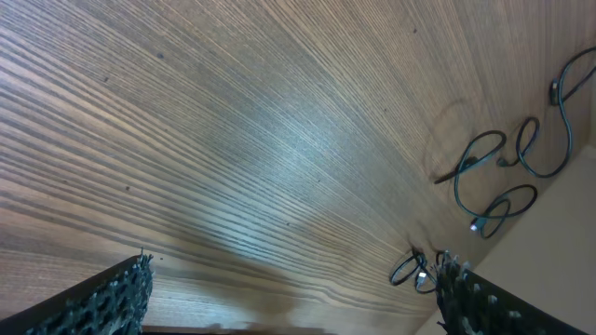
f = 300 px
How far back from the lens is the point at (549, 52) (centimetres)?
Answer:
Depth: 47.7 cm.
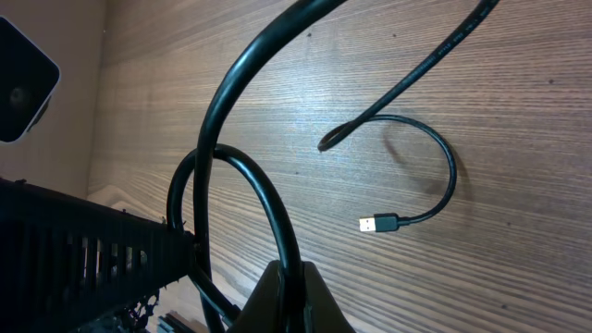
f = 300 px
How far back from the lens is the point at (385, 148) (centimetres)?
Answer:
Depth: 30.3 cm.
